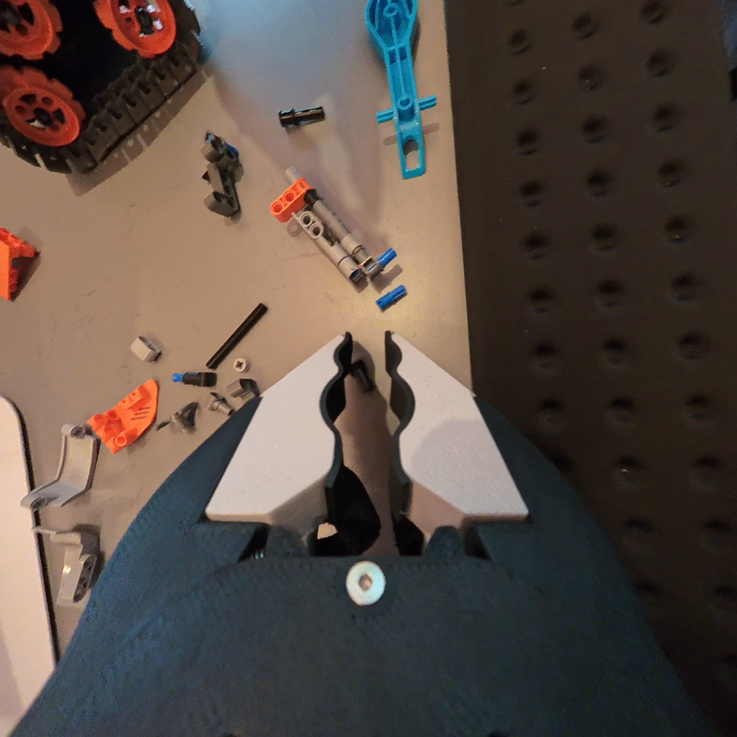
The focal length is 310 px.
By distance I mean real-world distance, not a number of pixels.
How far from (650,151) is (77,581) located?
33.7cm

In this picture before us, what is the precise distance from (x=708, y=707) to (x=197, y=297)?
0.28 meters

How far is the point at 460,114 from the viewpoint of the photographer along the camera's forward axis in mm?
140

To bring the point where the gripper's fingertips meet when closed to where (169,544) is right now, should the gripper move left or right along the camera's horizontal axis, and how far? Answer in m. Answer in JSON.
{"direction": "left", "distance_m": 0.037}

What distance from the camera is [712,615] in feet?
0.34

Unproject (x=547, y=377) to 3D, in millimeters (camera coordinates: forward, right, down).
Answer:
(120, 69, 3)

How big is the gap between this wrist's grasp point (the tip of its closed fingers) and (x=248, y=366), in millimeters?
70

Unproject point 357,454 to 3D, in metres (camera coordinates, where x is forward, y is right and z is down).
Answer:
(0.155, -0.005, 0.043)

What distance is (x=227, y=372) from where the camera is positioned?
17.3cm

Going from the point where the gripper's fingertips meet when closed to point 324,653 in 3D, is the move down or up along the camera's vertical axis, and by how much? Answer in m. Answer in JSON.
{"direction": "down", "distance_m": 0.054}

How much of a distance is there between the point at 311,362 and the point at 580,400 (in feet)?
0.33

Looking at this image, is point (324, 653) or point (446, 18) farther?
point (446, 18)

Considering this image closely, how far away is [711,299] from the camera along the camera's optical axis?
0.11 meters

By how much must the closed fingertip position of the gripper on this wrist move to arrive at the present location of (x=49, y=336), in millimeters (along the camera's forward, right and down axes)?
(49, -208, -5)

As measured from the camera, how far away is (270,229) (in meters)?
0.17

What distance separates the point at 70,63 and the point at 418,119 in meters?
0.21

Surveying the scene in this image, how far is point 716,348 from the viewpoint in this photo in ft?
0.36

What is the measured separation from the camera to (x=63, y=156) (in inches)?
7.65

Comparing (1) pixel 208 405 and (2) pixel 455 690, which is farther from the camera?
(1) pixel 208 405

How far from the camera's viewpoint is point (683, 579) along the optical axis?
0.352 ft

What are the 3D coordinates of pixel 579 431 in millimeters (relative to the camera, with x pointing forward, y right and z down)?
(116, 80, 24)

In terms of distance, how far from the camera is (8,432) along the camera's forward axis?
0.656 ft

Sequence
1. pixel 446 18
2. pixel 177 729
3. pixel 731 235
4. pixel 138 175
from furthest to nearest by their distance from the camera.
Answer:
pixel 138 175 → pixel 446 18 → pixel 731 235 → pixel 177 729

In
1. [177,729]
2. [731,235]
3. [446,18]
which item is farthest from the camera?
[446,18]

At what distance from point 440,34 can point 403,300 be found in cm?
13.6

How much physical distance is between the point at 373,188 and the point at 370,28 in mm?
75

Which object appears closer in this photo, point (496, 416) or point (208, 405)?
point (496, 416)
